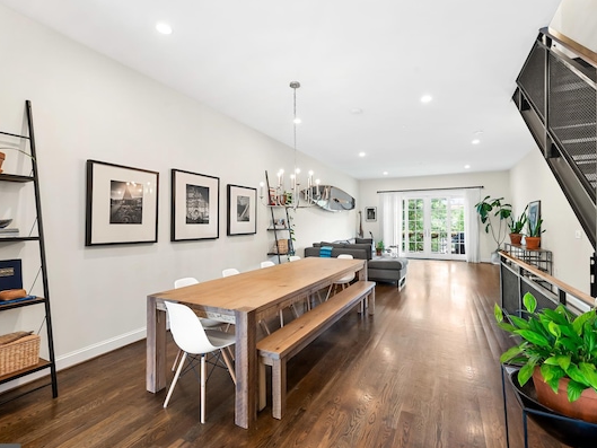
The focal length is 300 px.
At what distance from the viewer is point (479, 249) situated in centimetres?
925

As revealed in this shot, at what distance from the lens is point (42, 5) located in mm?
2335

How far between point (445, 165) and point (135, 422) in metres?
8.43

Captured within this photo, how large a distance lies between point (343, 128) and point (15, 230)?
4.36 meters

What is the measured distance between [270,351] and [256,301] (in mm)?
339

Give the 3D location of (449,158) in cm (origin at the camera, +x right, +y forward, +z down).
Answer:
(367, 730, -158)

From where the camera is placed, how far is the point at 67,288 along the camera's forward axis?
267 centimetres

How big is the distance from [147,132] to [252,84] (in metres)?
1.29

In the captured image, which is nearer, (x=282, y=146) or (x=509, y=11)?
(x=509, y=11)

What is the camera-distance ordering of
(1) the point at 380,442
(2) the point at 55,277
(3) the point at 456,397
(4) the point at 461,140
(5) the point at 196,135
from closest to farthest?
(1) the point at 380,442
(3) the point at 456,397
(2) the point at 55,277
(5) the point at 196,135
(4) the point at 461,140

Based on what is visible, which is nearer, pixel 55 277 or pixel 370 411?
pixel 370 411

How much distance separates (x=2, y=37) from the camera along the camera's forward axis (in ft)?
7.66

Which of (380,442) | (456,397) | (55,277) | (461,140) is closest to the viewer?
(380,442)

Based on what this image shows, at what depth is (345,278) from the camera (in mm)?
4055

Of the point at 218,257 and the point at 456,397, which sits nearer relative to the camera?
the point at 456,397

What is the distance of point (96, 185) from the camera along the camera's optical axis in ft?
9.46

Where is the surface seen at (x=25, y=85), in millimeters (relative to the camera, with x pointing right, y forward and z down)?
(-2158, 2455, -1096)

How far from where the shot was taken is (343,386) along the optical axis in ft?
7.60

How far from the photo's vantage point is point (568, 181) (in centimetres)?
215

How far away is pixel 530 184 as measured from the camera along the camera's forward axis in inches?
261

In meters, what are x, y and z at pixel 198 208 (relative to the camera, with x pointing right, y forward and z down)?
(-1.30, 3.96, -0.20)

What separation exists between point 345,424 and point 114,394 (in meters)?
1.69

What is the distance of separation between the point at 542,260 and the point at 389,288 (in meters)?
2.90
